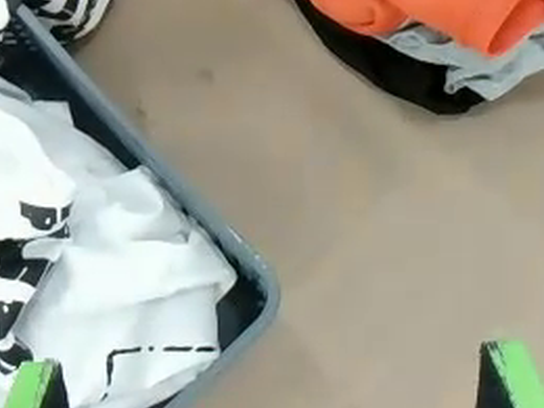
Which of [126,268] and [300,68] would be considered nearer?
[126,268]

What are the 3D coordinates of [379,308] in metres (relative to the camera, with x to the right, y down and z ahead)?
(0.077, 0.076, 0.539)

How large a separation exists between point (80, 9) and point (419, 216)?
29.0 centimetres

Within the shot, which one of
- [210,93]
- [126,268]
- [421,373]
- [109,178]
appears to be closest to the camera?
[126,268]

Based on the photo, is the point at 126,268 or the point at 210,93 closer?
the point at 126,268

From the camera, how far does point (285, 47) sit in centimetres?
57.5

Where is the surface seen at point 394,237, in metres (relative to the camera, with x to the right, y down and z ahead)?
(0.089, 0.025, 0.547)

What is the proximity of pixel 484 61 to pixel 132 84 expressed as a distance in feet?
0.869

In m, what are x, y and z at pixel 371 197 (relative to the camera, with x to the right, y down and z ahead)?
(0.073, -0.004, 0.553)

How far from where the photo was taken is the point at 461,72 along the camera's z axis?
0.509 metres

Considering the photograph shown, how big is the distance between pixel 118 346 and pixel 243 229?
151 mm

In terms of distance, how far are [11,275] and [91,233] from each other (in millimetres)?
59

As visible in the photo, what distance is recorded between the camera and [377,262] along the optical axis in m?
0.544

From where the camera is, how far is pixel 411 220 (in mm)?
549

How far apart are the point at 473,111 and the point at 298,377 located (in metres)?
0.238

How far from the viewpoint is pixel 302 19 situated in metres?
0.578

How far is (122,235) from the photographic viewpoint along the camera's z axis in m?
0.447

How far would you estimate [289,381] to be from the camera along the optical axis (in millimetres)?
531

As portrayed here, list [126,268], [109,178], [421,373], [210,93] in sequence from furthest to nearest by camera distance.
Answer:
[210,93]
[421,373]
[109,178]
[126,268]

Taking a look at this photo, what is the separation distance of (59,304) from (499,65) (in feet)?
1.066

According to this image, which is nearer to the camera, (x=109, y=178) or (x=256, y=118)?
(x=109, y=178)

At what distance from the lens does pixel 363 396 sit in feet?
1.733

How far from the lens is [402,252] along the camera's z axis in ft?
1.788
